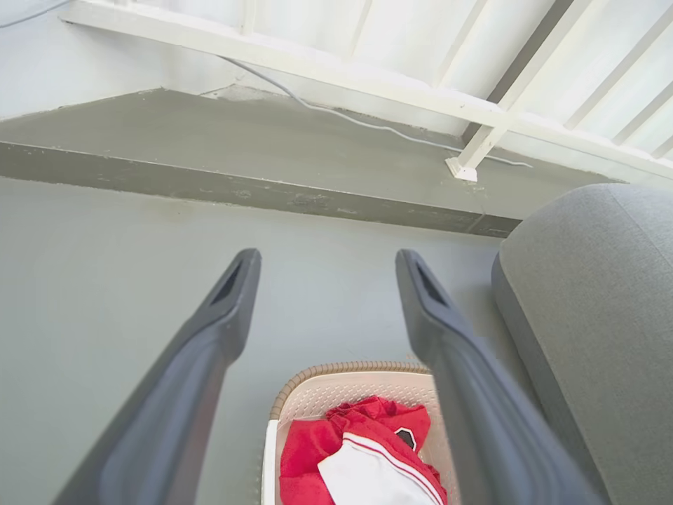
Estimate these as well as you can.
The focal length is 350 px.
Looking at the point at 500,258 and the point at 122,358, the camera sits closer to the point at 122,358.
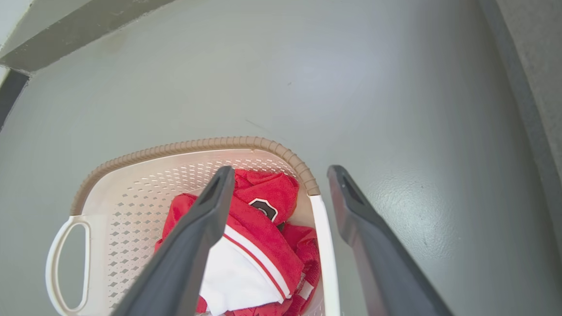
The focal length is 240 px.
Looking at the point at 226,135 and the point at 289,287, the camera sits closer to the point at 289,287.
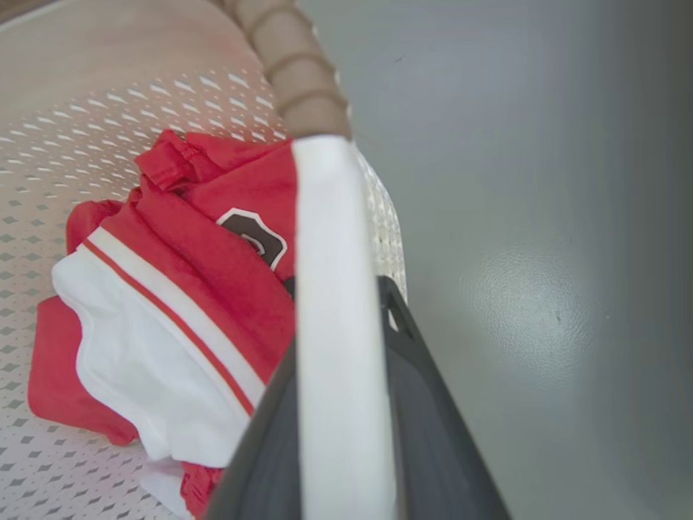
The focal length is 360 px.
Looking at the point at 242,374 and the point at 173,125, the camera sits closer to the point at 242,374.
